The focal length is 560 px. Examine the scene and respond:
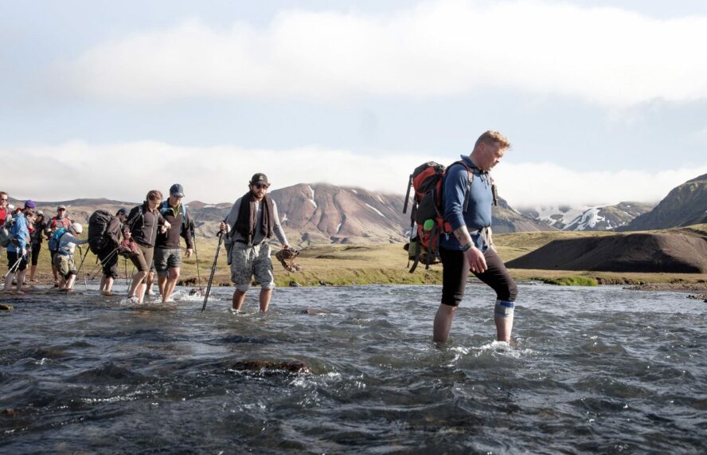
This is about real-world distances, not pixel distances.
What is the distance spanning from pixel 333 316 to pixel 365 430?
9.57 metres

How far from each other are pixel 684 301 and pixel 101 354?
27.0 m

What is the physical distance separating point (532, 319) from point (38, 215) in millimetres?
21348

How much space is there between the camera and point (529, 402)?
604cm

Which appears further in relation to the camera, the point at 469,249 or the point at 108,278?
the point at 108,278

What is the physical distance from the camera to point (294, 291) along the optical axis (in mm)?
28000

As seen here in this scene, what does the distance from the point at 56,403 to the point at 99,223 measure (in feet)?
49.1

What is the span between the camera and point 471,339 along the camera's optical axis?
33.3 ft

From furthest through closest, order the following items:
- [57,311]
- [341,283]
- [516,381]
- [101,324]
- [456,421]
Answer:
[341,283]
[57,311]
[101,324]
[516,381]
[456,421]

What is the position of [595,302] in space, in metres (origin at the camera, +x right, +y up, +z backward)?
(10.34, -3.20, -24.12)

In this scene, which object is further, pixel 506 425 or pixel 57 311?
pixel 57 311

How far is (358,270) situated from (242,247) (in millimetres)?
32240

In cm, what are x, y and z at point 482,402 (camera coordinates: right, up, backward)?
(136, -184, -594)

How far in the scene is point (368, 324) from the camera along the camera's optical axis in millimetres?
12828

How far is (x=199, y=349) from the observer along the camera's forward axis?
8758 mm

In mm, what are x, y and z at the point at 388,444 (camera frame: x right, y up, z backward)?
(295, -1801, -4688)

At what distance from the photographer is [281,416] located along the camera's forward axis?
5367mm

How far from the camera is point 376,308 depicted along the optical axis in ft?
57.7

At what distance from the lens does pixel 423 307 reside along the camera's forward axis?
18188 mm

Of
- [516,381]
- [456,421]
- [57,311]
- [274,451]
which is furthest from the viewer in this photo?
[57,311]

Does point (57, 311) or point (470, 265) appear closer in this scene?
point (470, 265)

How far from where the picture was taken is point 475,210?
8984mm

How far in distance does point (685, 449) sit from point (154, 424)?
452cm
